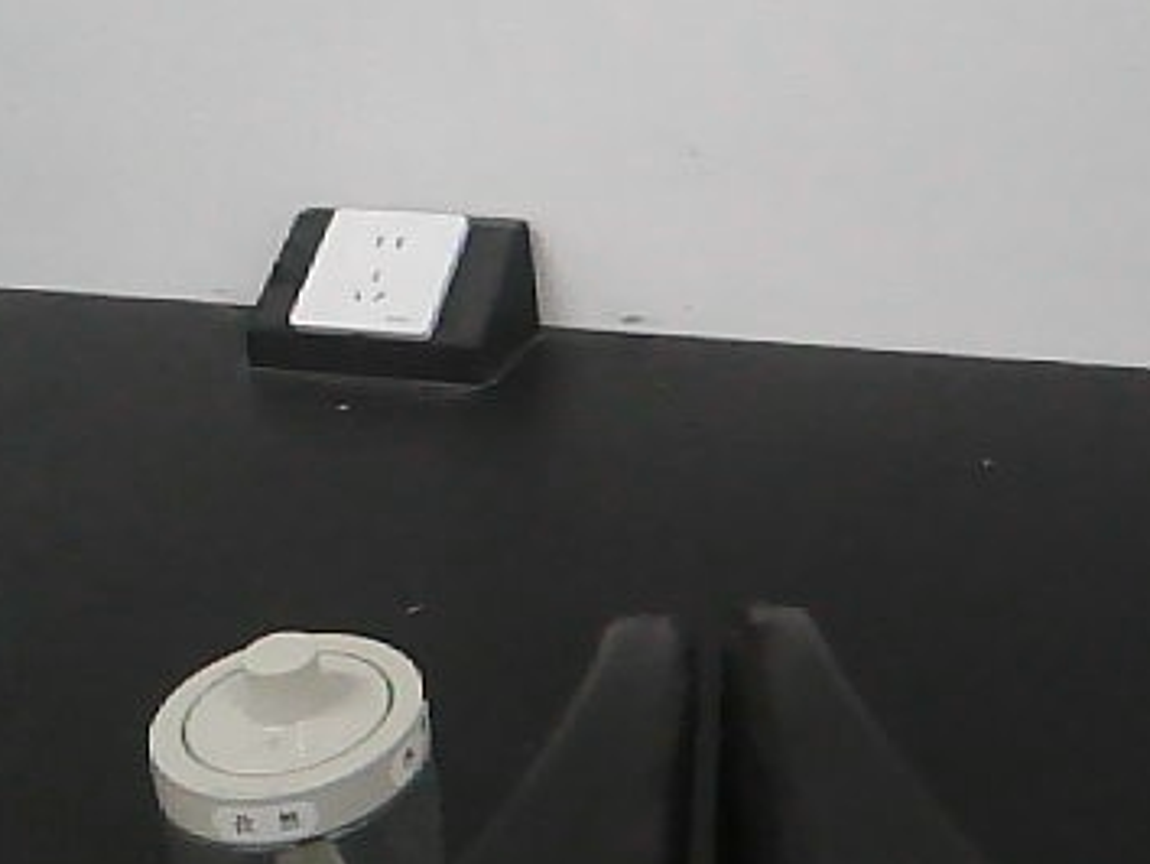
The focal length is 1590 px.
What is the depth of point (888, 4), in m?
0.83
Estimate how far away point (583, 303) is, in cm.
94.9
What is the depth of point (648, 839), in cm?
8.7
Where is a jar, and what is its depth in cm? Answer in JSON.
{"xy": [290, 755], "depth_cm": 45.4}
